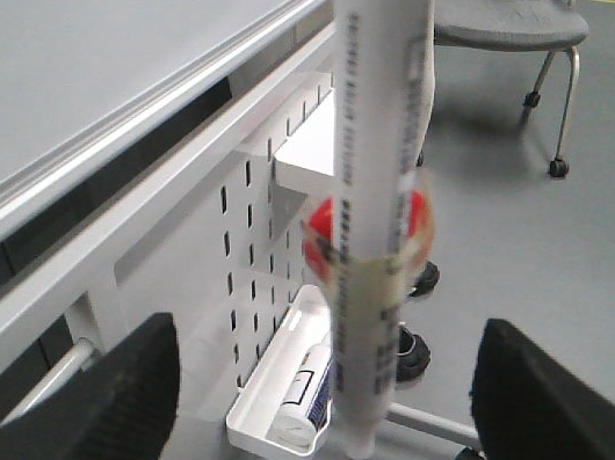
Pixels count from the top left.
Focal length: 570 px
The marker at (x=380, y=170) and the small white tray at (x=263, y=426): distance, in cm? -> About 48.3 cm apart.
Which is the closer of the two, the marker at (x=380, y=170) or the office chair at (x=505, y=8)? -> I'd say the marker.
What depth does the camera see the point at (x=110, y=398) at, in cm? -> 8.3 cm, roughly.
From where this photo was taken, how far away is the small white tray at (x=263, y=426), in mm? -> Its depth is about 539 mm.
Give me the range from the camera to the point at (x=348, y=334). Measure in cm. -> Depth: 11.9 cm.
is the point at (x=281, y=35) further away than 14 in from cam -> yes
